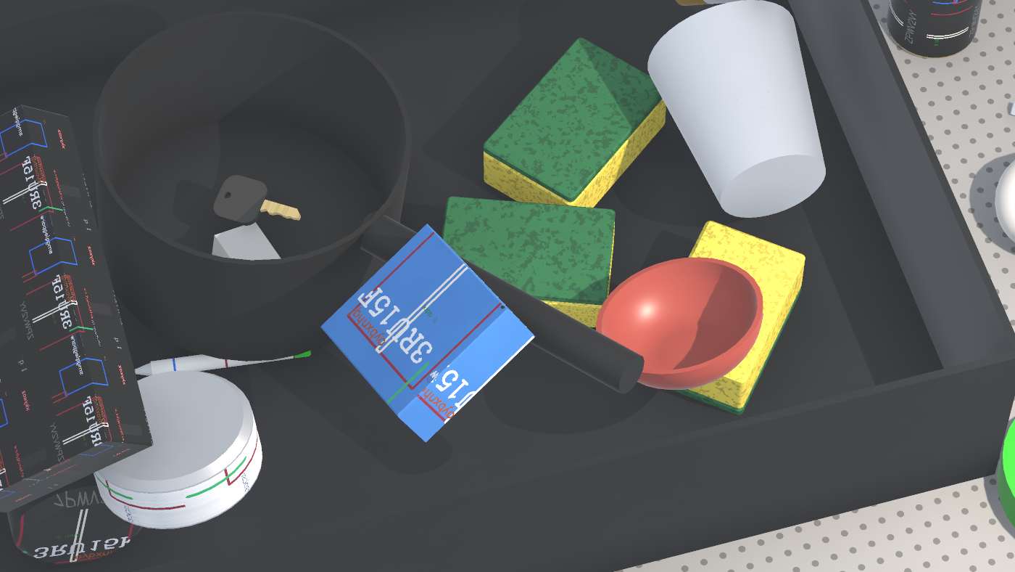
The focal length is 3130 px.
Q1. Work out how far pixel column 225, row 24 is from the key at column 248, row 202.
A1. Approx. 0.10 m

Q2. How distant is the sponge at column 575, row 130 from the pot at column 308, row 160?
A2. Approx. 0.15 m

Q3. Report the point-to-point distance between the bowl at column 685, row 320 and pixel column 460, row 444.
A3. Approx. 0.14 m

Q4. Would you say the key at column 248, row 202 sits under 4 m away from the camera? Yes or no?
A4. Yes

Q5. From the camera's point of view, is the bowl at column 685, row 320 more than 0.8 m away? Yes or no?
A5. Yes

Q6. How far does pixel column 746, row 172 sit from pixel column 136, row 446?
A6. Approx. 0.37 m

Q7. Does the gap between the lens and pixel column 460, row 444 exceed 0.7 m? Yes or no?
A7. Yes

